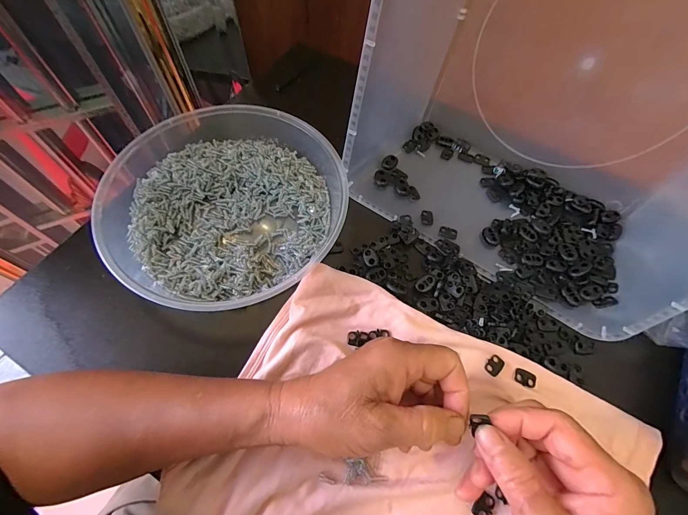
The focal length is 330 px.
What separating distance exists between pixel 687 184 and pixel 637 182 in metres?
0.042

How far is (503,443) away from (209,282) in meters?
0.252

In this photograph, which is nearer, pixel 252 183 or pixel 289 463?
pixel 289 463

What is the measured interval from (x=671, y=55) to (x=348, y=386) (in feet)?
1.176

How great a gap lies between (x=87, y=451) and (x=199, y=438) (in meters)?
0.060

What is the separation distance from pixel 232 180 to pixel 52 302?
19.8cm

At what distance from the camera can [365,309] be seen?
0.297 meters

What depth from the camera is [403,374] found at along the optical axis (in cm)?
19.6

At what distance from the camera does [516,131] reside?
366mm

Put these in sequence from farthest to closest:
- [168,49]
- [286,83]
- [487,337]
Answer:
[286,83] > [168,49] > [487,337]

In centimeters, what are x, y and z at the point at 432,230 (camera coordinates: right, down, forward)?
(9.1, -2.8, 34.2)

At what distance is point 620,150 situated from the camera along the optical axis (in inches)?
12.80

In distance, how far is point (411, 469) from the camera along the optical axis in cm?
25.2

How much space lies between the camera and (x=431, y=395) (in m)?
0.234

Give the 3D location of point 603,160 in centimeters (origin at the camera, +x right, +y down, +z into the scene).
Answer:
(26.2, -9.8, 33.8)

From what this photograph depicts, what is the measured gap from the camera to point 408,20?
33.6 centimetres

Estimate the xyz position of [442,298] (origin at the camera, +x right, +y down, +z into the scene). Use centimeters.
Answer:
(9.1, 3.8, 30.8)

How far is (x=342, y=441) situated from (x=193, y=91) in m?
0.457

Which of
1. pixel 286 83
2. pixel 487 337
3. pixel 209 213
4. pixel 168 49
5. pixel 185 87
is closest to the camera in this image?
pixel 487 337

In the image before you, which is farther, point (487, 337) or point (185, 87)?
point (185, 87)

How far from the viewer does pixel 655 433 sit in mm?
260

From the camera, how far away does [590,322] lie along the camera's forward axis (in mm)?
304

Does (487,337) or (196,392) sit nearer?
(196,392)
